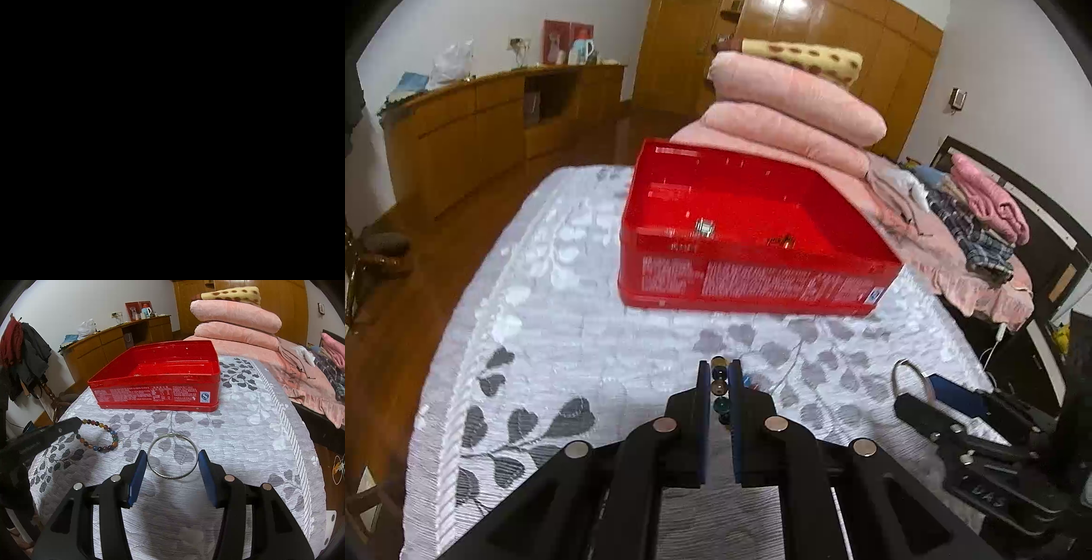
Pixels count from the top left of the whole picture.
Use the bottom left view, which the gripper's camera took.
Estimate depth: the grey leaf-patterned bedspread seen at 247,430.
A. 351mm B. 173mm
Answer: B.
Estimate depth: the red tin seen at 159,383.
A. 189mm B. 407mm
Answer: A.
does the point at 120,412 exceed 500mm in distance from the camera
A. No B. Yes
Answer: A.
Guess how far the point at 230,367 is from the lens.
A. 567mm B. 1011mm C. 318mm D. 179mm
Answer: C.
